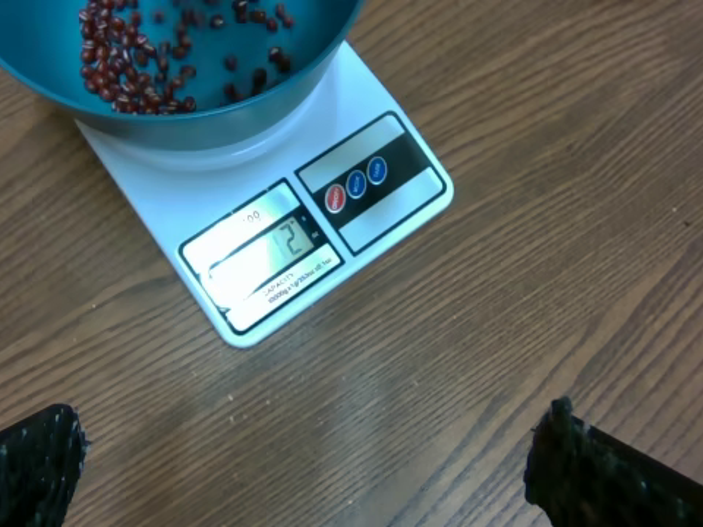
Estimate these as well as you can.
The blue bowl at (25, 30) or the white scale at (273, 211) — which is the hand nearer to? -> The white scale
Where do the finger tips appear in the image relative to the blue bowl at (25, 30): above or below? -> Below
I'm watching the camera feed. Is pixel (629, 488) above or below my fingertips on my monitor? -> Below
